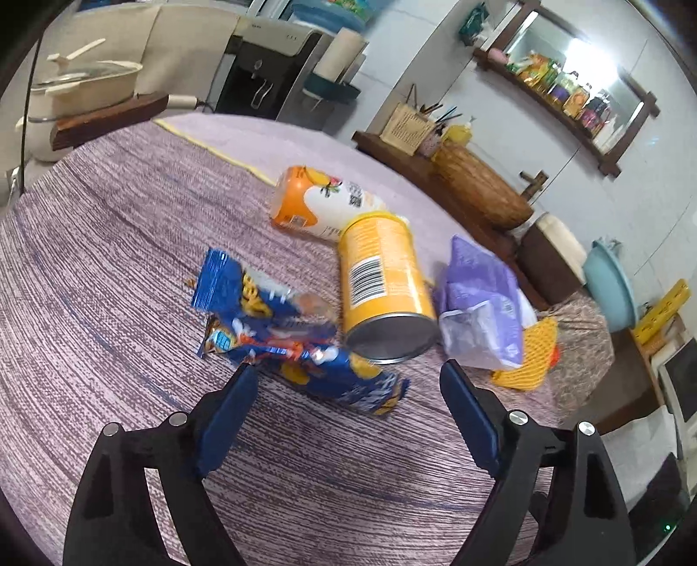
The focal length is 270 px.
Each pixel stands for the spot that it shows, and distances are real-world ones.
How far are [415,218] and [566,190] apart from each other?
90.5 centimetres

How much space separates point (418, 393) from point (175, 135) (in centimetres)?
42.3

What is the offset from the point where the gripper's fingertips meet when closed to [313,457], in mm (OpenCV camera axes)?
(-22, 64, 7)

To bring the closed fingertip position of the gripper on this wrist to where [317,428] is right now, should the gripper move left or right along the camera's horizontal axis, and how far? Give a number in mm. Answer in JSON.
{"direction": "left", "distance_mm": 20}

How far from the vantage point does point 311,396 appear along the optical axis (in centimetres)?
16.3

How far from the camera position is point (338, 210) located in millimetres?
227

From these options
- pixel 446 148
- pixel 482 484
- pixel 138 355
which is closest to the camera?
pixel 138 355

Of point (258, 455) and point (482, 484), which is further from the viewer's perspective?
point (482, 484)

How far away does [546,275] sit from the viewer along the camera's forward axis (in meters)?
0.579

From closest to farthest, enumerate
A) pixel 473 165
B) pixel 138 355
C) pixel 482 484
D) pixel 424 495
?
pixel 138 355 → pixel 424 495 → pixel 482 484 → pixel 473 165

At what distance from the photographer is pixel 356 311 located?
173 mm

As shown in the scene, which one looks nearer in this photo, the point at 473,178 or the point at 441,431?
the point at 441,431

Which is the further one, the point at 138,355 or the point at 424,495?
the point at 424,495

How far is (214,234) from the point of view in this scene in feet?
0.663

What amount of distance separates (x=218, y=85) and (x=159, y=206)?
2.812ft

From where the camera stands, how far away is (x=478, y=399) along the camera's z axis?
0.078 meters

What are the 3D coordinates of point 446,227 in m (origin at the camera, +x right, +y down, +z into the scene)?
(0.186, -0.125, 0.482)

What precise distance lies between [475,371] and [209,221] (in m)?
0.311

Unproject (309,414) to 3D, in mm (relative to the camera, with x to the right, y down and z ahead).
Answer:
(-25, 77, 155)

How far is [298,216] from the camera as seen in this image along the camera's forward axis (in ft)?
0.724

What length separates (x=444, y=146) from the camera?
2.315 ft

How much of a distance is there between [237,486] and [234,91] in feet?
3.348

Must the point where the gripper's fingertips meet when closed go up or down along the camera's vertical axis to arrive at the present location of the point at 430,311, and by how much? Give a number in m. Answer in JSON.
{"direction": "up", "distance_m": 0.022}

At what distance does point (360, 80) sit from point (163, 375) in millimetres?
971

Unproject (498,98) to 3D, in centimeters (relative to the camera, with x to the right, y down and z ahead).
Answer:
(61.9, -80.9, 76.6)

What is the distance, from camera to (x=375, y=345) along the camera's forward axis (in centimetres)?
19.3

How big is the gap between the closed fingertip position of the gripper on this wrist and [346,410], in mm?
59
